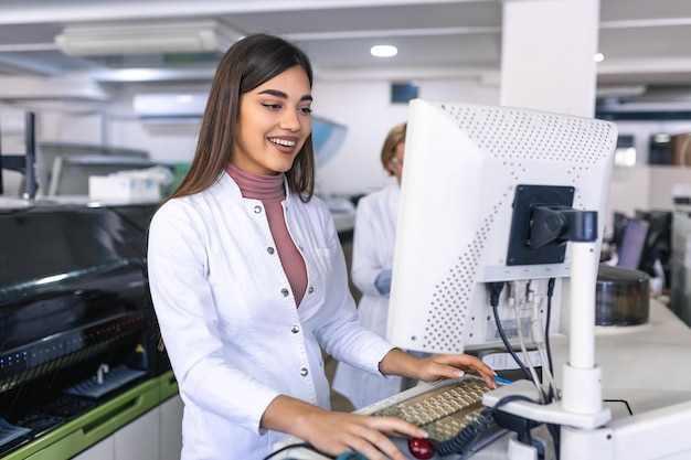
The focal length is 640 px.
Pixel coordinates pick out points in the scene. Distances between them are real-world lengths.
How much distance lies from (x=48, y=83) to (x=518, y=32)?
4.59 meters

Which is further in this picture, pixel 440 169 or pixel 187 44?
pixel 187 44

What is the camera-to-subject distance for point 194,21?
353 centimetres

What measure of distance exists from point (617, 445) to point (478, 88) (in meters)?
4.79

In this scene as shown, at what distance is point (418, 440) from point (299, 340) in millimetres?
434

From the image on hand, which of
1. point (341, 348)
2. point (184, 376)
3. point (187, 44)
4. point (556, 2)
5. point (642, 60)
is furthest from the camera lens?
point (642, 60)

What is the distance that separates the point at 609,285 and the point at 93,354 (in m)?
1.52

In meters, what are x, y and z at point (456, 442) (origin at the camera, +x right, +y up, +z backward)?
(0.16, -0.31, -0.92)

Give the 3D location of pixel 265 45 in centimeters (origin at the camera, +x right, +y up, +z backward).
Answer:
(-16, 37, -127)

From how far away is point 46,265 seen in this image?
70.1 inches

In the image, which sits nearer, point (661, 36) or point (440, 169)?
point (440, 169)

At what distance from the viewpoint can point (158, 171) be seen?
11.6 ft

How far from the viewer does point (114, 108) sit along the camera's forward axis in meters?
6.21

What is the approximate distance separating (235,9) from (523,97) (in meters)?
1.54

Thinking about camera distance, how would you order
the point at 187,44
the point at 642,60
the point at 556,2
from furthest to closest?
the point at 642,60 > the point at 187,44 > the point at 556,2

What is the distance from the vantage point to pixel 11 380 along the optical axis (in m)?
1.51

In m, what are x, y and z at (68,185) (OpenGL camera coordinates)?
(-1.49, 0.24, -3.42)

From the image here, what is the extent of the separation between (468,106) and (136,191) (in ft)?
7.37

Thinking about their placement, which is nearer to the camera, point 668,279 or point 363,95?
point 668,279

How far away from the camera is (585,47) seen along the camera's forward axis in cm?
298

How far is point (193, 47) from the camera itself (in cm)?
364

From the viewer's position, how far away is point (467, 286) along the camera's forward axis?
0.96 m

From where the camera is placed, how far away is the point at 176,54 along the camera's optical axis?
13.1 ft
